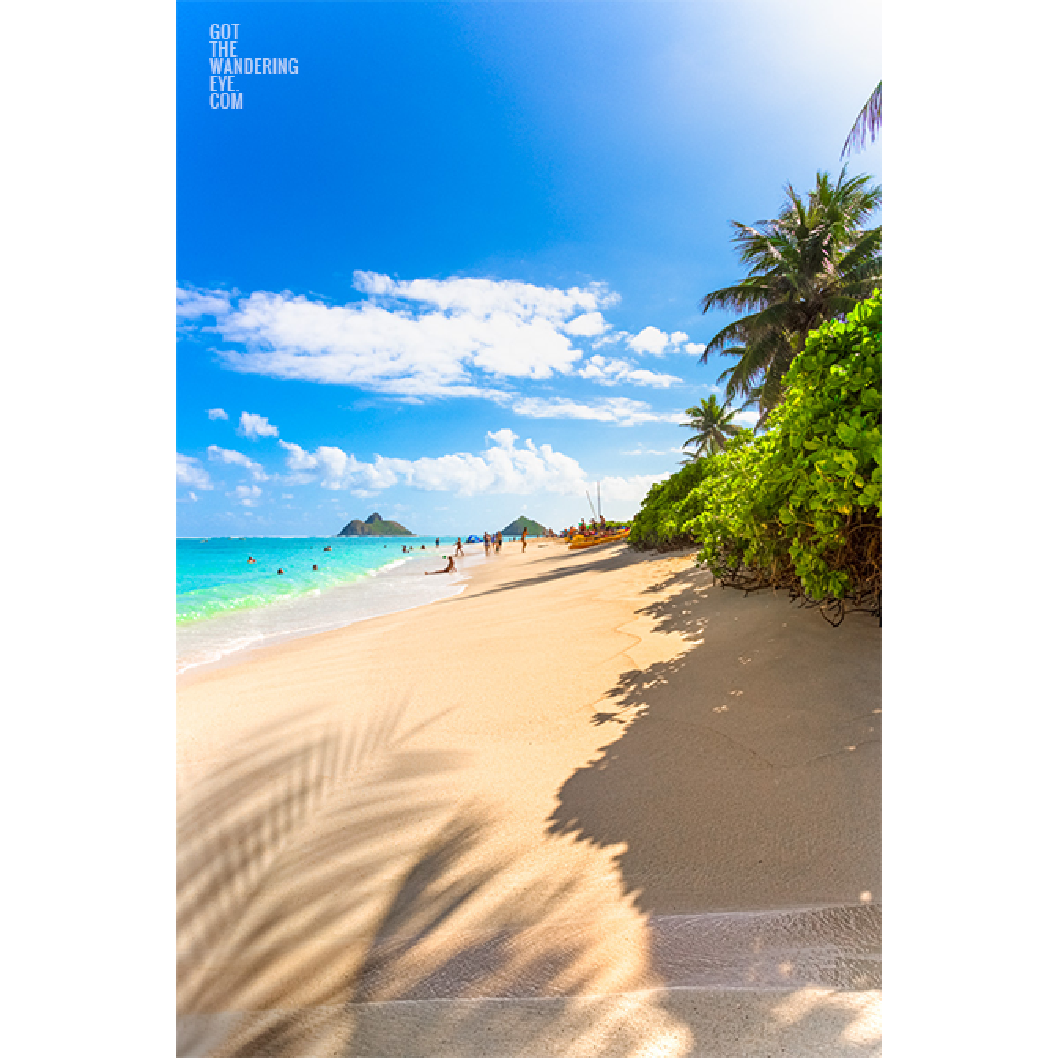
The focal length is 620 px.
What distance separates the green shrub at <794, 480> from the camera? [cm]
484.8 cm.
